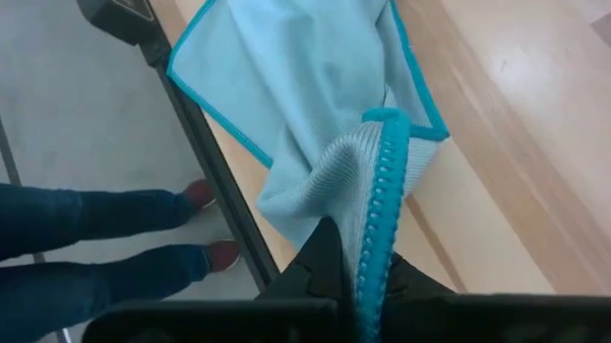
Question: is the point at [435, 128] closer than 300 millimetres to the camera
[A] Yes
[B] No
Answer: [A]

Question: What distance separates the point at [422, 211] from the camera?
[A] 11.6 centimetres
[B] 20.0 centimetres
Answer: [B]

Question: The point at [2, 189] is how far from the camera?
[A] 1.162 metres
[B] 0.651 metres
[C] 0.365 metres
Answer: [B]

